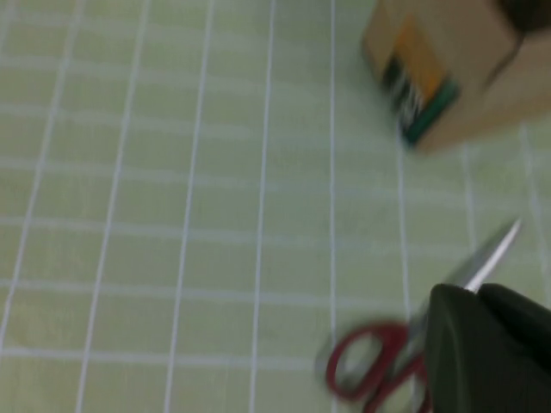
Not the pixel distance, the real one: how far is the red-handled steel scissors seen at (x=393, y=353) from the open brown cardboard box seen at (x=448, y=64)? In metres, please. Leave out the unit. 0.173
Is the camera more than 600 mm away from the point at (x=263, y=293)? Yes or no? No.
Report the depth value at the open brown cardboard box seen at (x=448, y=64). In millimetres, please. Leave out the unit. 301
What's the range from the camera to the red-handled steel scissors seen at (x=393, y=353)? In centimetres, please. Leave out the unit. 31.7
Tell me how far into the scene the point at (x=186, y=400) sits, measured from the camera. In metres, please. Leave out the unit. 0.300
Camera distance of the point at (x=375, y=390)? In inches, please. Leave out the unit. 12.2
